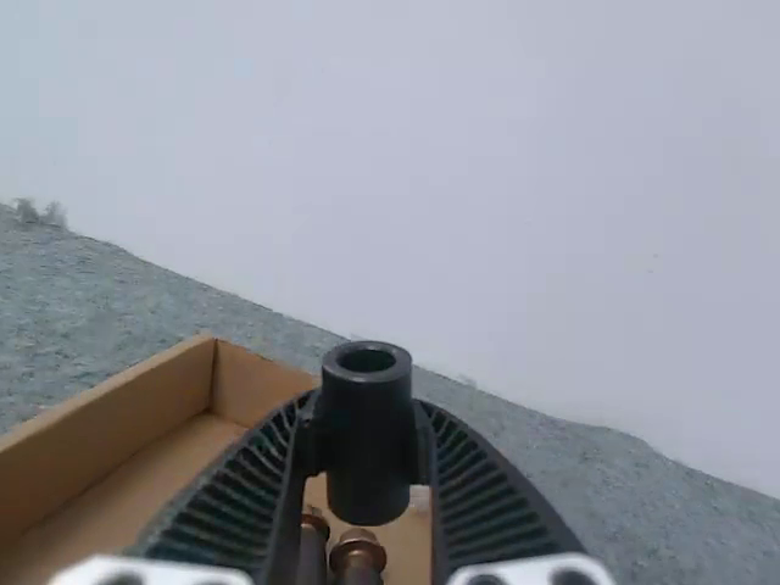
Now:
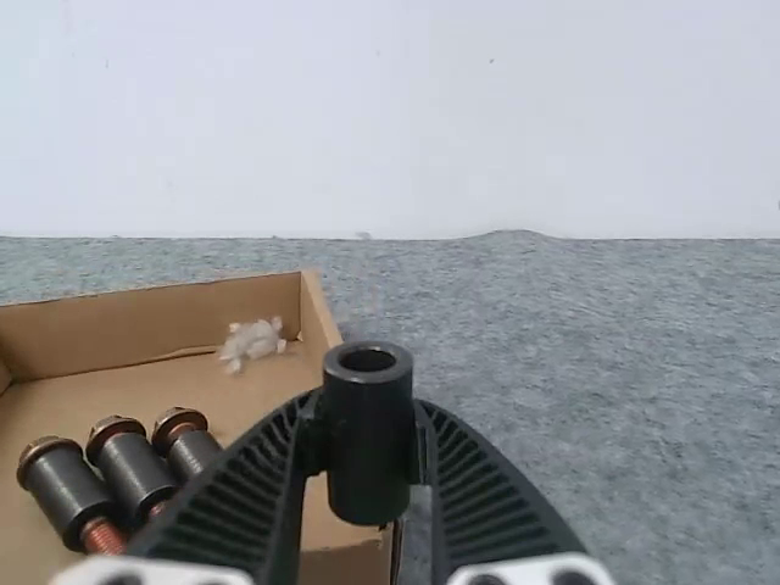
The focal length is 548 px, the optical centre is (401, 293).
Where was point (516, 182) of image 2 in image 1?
[642, 385]
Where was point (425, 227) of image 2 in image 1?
[534, 395]
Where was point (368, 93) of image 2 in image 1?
[525, 253]
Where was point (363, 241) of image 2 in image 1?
[467, 388]
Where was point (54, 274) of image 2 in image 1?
[175, 317]
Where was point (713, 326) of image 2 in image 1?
out of view
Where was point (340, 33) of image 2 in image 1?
[520, 194]
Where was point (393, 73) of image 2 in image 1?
[556, 244]
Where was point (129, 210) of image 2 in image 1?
[260, 278]
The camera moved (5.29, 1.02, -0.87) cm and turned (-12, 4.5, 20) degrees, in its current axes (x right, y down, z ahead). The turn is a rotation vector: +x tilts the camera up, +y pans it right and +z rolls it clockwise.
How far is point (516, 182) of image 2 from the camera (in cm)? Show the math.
In image 1: (642, 385)
Lens distortion: small
Without the rotation = (642, 385) rotated by (12, -4.5, -20) degrees = (590, 193)
Parallax in x = 590 - 516 = 74 px
Pixels from centre = 590 - 401 = 189 px
Depth = (focal length × move right - pixels from centre × move ahead) / parallax = (548 × 5.29 - 189 × (-0.87)) / 74 = (2898.92 - (-164.43)) / 74 = 3063.35 / 74 = 41.4 cm
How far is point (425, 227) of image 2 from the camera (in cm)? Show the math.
In image 1: (534, 395)
Lens distortion: small
Without the rotation = (534, 395) rotated by (12, -4.5, -20) degrees = (495, 238)
Parallax in x = 495 - 425 = 70 px
Pixels from centre = 495 - 401 = 94 px
Depth = (focal length × move right - pixels from centre × move ahead) / parallax = (548 × 5.29 - 94 × (-0.87)) / 70 = (2898.92 - (-81.78)) / 70 = 2980.7 / 70 = 42.6 cm
